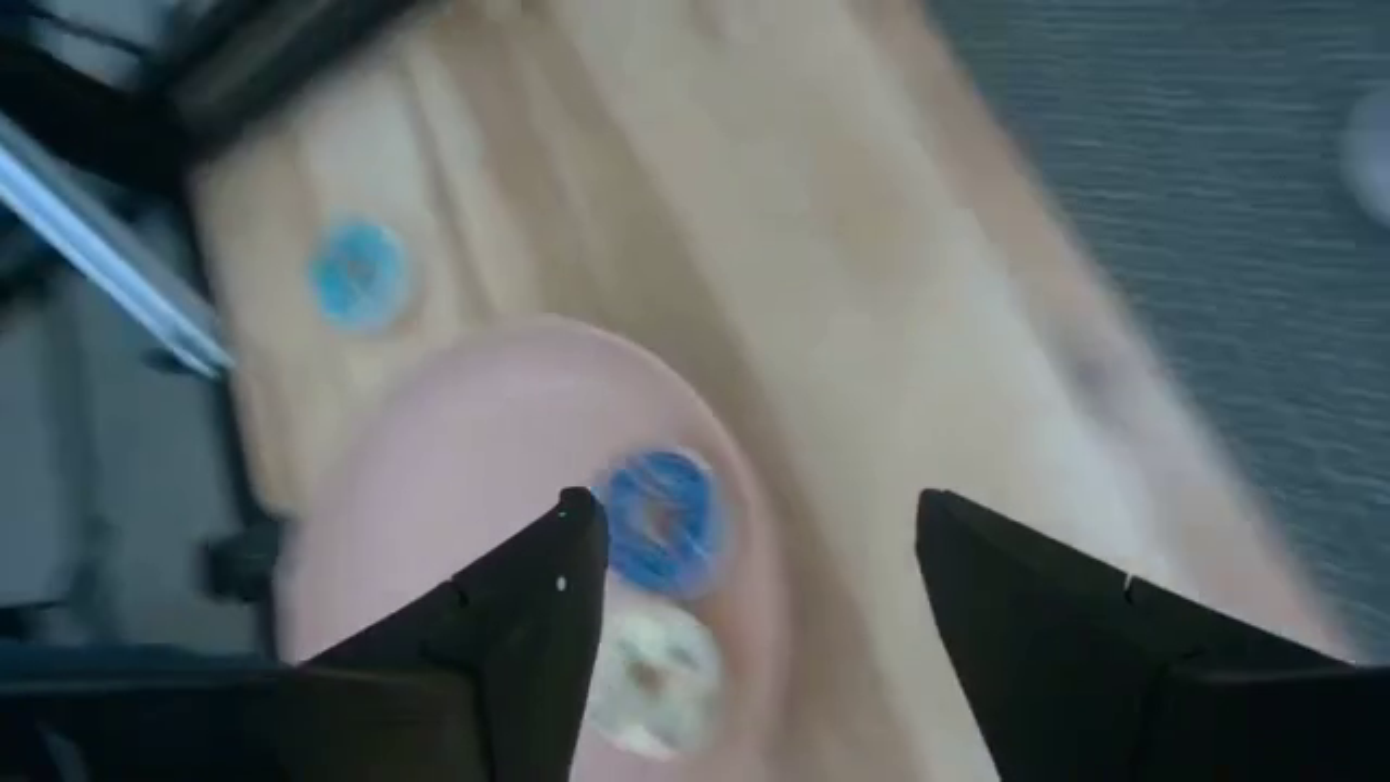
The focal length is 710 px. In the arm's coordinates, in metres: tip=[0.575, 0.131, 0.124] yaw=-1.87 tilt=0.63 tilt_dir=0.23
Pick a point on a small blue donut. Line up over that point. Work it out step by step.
Small blue donut: pixel (659, 515)
Going straight down, the gripper lands at: (861, 519)
Offset right in the image ~ -0.059 m
Offset up in the image ~ 0.002 m
Image right, in the arm's axes = (cos(yaw), sin(yaw)) = (cos(-1.87), sin(-1.87)) = (-0.295, -0.956)
Image up, in the arm's axes = (-sin(yaw), cos(yaw)) = (0.956, -0.295)
Move = offset right * image right + offset up * image up = -0.059 * (-0.295, -0.956) + 0.002 * (0.956, -0.295) = (0.019, 0.056) m
Target = tip + move = (0.575, 0.131) + (0.019, 0.056) = (0.594, 0.187) m
Length of the move = sqrt(0.019**2 + 0.056**2) = 0.059 m
Lined up before the move (within 0.02 m)? 0.059 >= 0.02, so no
